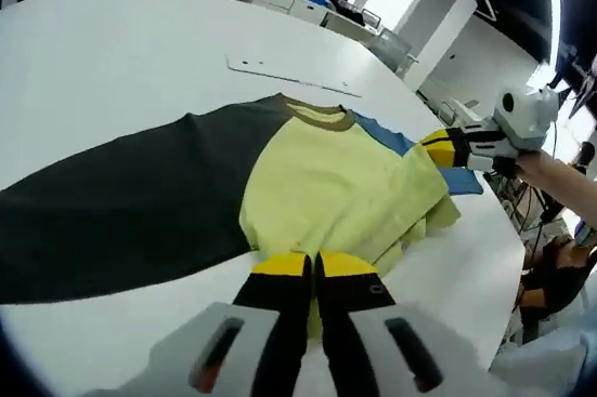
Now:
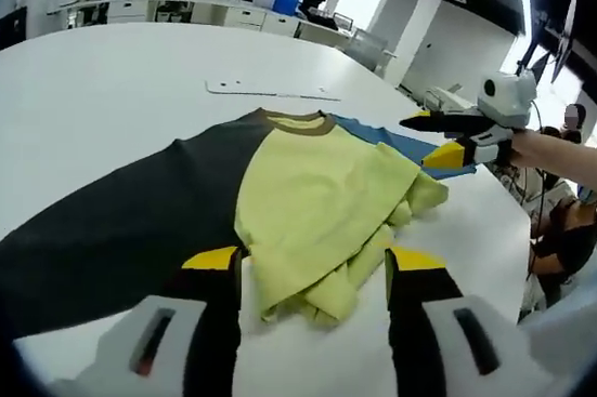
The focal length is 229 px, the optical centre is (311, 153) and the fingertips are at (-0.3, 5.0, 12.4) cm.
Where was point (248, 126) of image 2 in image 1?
[266, 110]
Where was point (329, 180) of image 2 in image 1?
[344, 180]
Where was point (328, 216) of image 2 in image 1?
[340, 220]
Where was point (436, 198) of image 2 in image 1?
[448, 219]
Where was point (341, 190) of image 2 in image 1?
[355, 193]
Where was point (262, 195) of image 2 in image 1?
[272, 186]
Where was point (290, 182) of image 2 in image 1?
[303, 176]
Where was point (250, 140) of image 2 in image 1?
[266, 125]
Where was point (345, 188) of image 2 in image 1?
[359, 192]
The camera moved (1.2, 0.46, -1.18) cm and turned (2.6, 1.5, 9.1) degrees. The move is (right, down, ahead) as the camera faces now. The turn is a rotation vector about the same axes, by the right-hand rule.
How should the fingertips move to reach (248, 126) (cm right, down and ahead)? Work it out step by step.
In image 1: (266, 110)
Lens distortion: small
With the camera's turn undone = (266, 110) rotated by (-2.6, -1.5, -9.1) degrees = (255, 129)
Shift in x = 255 − 248 = 7 px, too small to triangulate
Depth ≈ 28.9 cm
Right of the camera ≈ -8.1 cm
Down from the camera ≈ -3.6 cm
Offset = (right, down, depth) − fingertips = (-8.1, -3.6, 28.9) − (-0.3, 5.0, 12.4) = (-7.8, -8.6, 16.5) cm
Would the fingertips close on that exact spot? no
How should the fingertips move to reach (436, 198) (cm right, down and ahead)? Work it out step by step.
In image 1: (448, 219)
Lens distortion: too large to triangulate
Depth ≈ 26.3 cm
Right of the camera ≈ 16.3 cm
Down from the camera ≈ 5.8 cm
Offset = (right, down, depth) − fingertips = (16.3, 5.8, 26.3) − (-0.3, 5.0, 12.4) = (16.6, 0.8, 13.9) cm
Would the fingertips close on that exact spot? no
